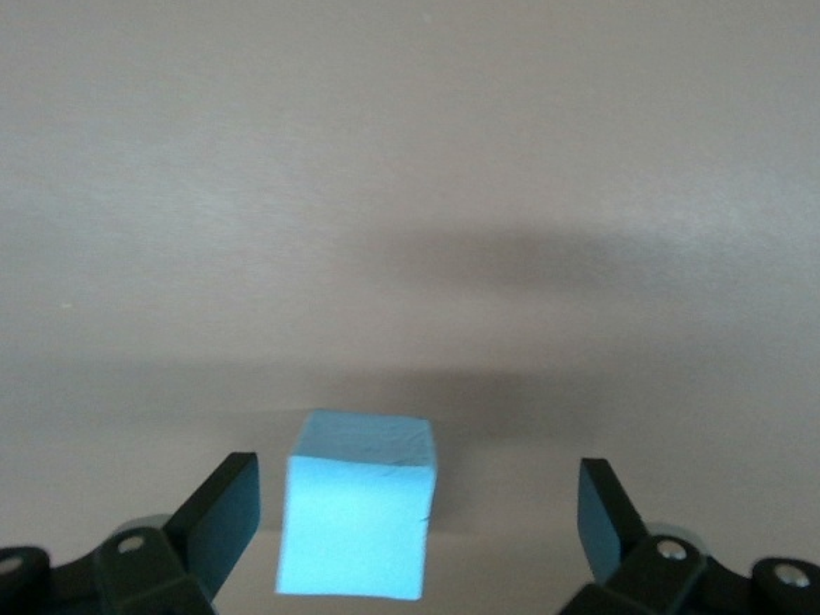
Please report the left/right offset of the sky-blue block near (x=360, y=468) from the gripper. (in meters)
Left: 0.027 meters
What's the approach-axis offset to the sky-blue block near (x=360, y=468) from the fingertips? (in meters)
0.050 meters
